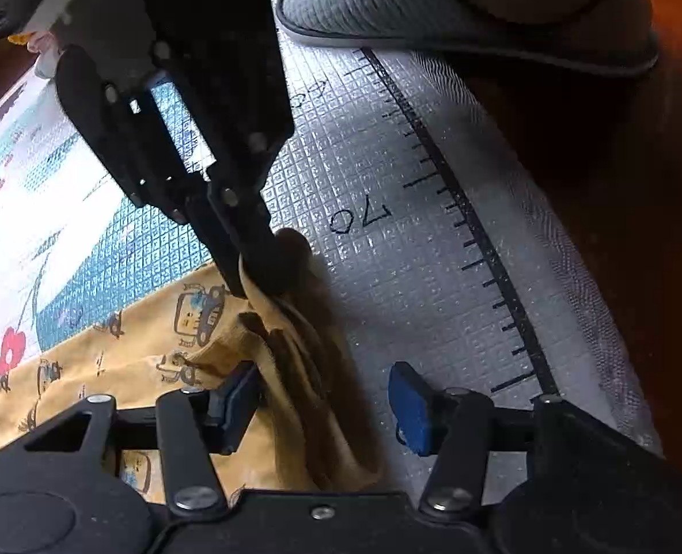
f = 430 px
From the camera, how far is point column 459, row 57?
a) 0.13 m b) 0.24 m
b)
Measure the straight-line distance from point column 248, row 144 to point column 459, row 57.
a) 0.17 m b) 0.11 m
a)
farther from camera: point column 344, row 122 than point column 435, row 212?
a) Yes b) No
a)
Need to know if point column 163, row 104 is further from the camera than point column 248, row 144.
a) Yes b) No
a)
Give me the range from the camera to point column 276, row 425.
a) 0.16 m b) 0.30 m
a)
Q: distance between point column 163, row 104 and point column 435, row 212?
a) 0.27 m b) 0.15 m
a)
